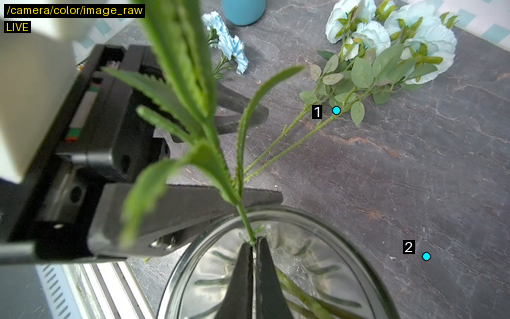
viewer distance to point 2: 247 mm.
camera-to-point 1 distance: 300 mm.
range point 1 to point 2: 231 mm.
